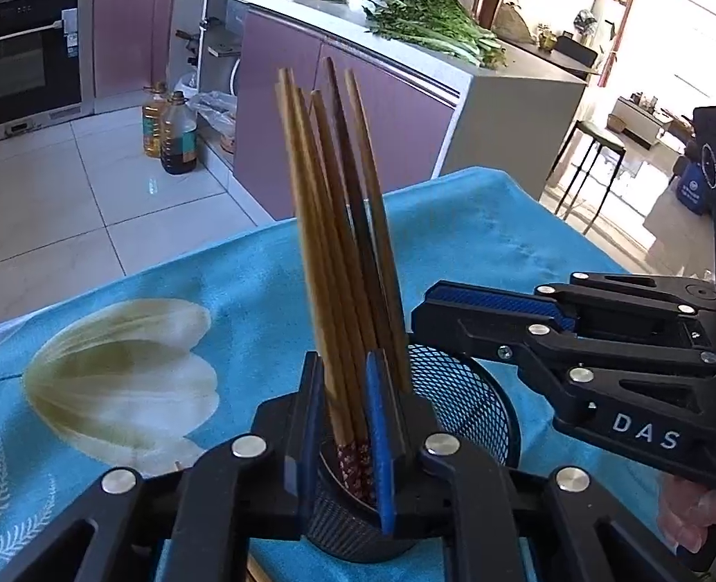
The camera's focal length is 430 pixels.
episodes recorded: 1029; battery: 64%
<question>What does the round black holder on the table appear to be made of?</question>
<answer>Black wire mesh, probably metal</answer>
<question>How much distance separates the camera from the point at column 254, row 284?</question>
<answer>approx. 29.8 centimeters</answer>
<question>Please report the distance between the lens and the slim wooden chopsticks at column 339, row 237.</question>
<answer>approx. 15.1 centimeters</answer>
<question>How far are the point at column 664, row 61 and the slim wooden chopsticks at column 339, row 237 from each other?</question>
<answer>approx. 625.9 centimeters</answer>
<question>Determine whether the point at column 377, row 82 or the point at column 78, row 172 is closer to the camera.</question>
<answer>the point at column 377, row 82</answer>
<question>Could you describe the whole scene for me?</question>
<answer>Black grippers with blue pads are in front of a table covered with a blue floral cloth, where a bunch of chopsticks stands by a black mesh holder. Behind it is a kitchen with pinkish-purple cabinets, an oven, bottles on a tiled floor and leafy greens on the counter. A stool stands in a brighter area to the right.</answer>
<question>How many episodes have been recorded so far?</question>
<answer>So far, 1029 episodes have been recorded.</answer>
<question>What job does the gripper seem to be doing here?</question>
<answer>It seems to be putting chopsticks into a mesh holder or taking them out.</answer>
